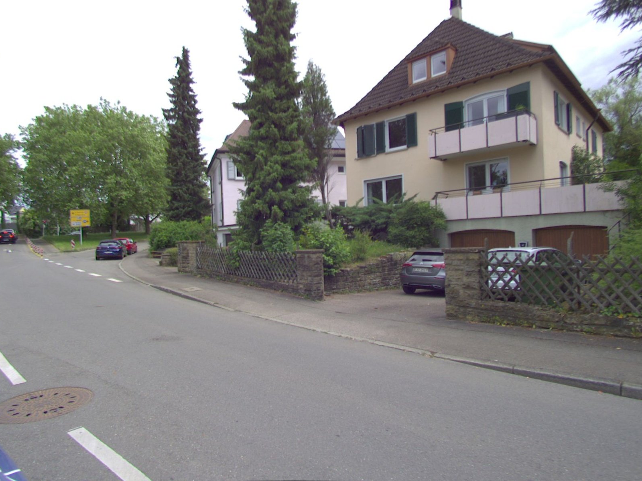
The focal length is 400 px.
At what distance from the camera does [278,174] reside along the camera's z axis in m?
13.3

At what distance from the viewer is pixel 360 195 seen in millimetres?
21527

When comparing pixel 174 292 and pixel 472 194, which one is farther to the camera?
pixel 472 194

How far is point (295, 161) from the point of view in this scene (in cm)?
1371

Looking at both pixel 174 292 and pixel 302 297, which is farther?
pixel 174 292

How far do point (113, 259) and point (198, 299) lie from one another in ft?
74.7

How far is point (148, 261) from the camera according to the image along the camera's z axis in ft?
80.2

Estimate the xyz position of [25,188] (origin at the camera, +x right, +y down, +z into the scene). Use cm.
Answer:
(-3790, -644, 4909)

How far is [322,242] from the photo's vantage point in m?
11.9

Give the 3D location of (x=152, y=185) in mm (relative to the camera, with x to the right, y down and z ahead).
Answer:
(-23141, -7289, 53632)

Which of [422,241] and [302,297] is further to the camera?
[422,241]

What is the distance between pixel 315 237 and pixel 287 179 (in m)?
2.22

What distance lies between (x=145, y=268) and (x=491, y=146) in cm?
1722

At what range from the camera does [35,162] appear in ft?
169

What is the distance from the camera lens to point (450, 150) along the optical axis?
16904 millimetres

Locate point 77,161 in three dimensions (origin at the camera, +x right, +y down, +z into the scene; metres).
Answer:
(-31.70, -9.99, 50.27)

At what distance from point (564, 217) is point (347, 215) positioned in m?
8.69

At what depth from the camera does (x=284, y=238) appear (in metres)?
12.8

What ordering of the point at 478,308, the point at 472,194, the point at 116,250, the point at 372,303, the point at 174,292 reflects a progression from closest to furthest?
the point at 478,308, the point at 372,303, the point at 174,292, the point at 472,194, the point at 116,250

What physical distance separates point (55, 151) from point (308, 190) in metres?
52.9

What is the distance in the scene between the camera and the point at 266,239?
13.1 m

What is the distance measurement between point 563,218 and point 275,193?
9903 mm

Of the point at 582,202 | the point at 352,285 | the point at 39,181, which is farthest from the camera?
the point at 39,181
